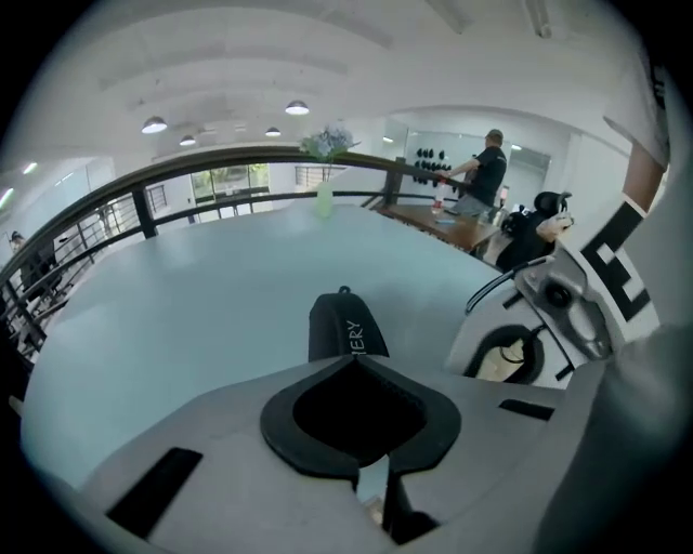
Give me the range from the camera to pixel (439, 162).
Approximately 349.7 cm.
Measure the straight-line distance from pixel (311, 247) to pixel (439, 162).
Approximately 488.4 cm.
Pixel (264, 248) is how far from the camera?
Approximately 34.7 cm.
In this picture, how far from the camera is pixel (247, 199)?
Approximately 63.6 cm.
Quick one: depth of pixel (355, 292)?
Approximately 25.5 cm.
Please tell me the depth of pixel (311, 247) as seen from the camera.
Approximately 36.9 cm.
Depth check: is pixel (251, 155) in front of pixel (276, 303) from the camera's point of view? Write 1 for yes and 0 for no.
0
